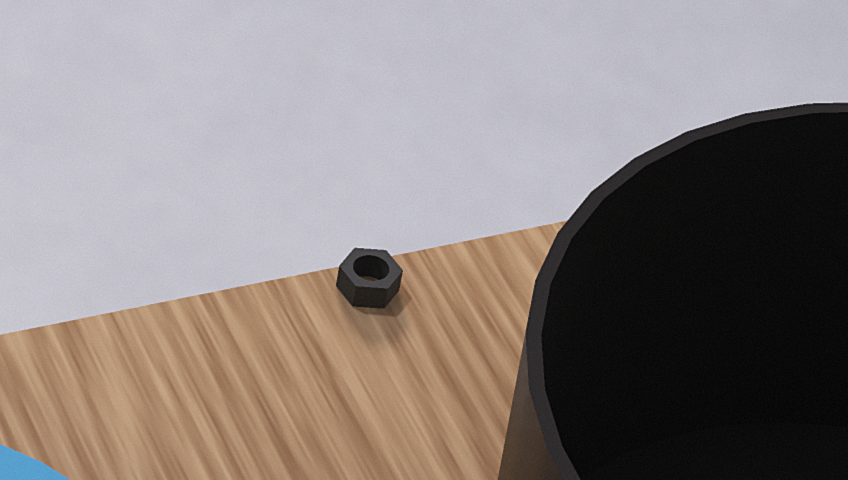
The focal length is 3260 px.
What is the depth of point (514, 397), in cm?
62.1
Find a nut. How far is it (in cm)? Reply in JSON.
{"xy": [373, 268], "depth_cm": 75.3}
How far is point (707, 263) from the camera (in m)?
0.689
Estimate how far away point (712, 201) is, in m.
0.676
